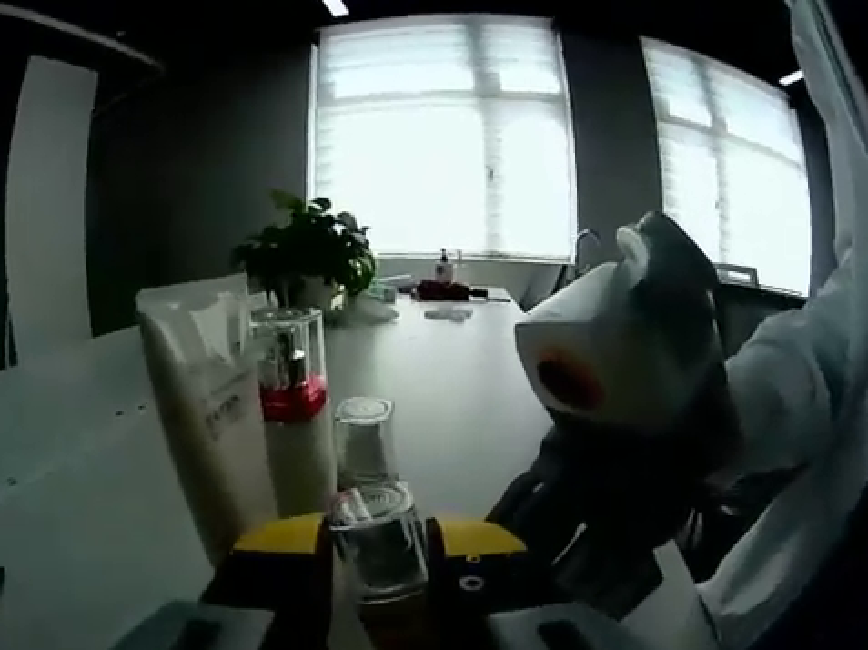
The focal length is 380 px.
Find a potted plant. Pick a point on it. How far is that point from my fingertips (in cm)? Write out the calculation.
Where the fingertips would meet: at (377, 490), depth ≈ 12.4 cm
Potted plant: at (308, 259), depth ≈ 94.6 cm
Ahead = object depth − fingertip depth = 94.6 − 12.4 = 82.2 cm
Right of the fingertips ≈ -19.3 cm
Down from the fingertips ≈ -26.1 cm
Total distance = √(ahead² + right² + down²) = √(82.2² + (-19.3)² + (-26.1)²) = 88.4 cm
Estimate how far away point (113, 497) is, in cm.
25.5
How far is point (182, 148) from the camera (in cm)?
243.5
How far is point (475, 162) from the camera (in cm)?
223.8
